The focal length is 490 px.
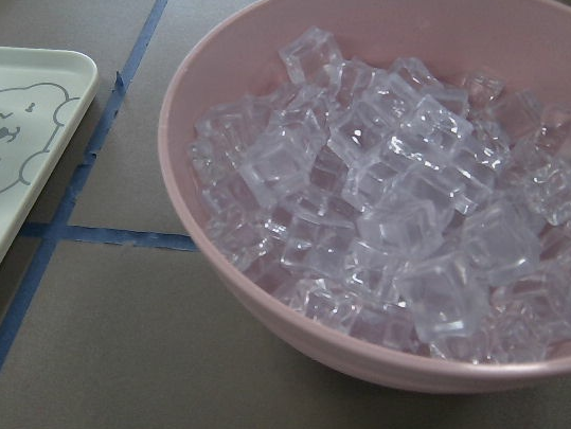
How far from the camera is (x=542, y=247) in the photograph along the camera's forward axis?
0.679 ft

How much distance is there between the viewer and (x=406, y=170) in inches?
8.35

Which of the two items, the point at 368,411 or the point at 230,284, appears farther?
the point at 368,411

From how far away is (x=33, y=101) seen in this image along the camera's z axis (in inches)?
13.14

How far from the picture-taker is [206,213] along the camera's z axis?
0.19 m

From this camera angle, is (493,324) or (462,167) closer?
(493,324)

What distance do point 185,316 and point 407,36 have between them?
7.18 inches

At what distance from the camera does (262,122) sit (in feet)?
0.73

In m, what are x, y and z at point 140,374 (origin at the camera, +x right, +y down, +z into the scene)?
(-0.066, 0.072, 0.222)

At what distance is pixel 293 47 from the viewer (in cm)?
24.4

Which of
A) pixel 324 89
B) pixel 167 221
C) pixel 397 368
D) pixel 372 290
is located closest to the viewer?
pixel 397 368

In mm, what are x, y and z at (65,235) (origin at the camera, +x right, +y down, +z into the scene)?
(-121, 12, 268)

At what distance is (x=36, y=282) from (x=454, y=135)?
216 mm

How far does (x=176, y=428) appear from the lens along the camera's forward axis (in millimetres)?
208

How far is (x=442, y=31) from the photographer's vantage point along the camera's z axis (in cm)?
25.6

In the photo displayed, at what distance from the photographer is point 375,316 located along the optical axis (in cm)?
17.4

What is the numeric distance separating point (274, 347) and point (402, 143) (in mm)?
109

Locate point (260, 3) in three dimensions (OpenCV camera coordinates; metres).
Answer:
(-0.012, -0.098, 0.228)

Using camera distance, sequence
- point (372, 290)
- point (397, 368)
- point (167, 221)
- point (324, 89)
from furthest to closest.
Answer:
point (167, 221), point (324, 89), point (372, 290), point (397, 368)

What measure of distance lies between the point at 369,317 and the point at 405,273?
0.069ft

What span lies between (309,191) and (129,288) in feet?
0.36

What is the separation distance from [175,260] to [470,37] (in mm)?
191

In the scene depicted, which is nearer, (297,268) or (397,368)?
(397,368)
